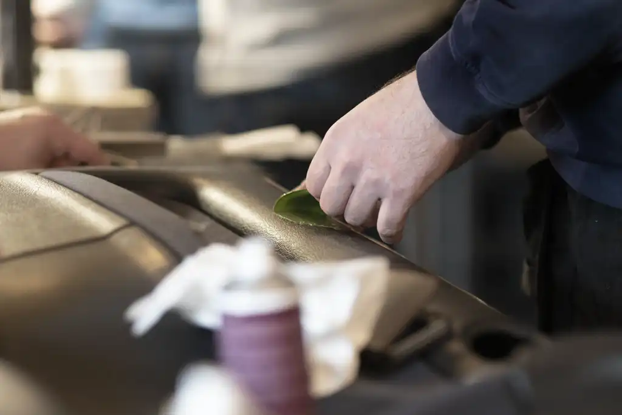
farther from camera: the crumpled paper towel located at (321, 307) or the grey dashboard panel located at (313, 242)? grey dashboard panel
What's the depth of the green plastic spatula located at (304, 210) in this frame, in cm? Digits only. 102.1
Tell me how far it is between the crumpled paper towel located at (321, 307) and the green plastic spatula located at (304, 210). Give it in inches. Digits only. 12.5
